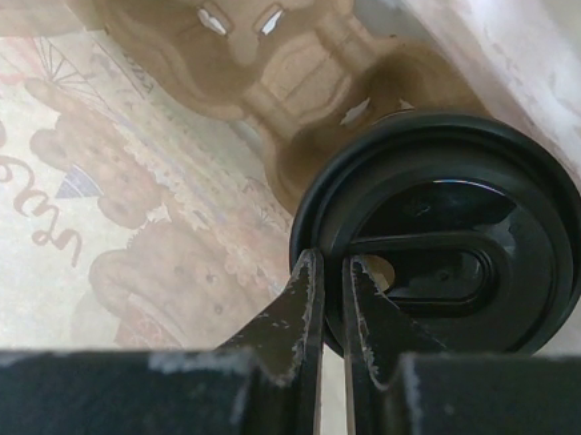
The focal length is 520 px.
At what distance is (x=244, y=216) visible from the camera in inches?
9.67

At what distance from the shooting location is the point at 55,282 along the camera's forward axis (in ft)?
0.469

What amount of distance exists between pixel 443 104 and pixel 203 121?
13.1cm

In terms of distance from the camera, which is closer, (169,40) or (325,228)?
(325,228)

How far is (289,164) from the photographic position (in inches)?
10.43

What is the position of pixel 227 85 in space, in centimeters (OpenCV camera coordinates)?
(-3.0, -6.4, 25.6)

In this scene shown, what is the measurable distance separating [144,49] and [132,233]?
0.108m

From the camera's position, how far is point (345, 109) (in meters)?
0.255

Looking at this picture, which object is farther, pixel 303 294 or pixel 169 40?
pixel 169 40

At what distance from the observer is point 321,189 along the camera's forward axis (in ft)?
0.486

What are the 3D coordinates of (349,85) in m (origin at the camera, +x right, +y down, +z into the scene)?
(0.028, -0.061, 0.239)

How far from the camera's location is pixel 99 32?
24.0 centimetres

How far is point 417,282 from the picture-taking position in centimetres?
14.7

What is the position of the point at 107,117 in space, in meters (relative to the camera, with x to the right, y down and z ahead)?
(-0.071, -0.039, 0.208)

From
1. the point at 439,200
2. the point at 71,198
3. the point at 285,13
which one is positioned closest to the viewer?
the point at 439,200

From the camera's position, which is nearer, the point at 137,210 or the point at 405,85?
the point at 137,210

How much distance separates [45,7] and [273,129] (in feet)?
0.354

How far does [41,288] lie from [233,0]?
18.7 centimetres

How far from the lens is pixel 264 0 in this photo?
0.877ft

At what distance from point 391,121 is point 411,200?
0.023m

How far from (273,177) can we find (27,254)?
0.140 meters

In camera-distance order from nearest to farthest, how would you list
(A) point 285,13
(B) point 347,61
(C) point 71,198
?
(C) point 71,198, (B) point 347,61, (A) point 285,13

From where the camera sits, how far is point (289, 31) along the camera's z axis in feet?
0.844
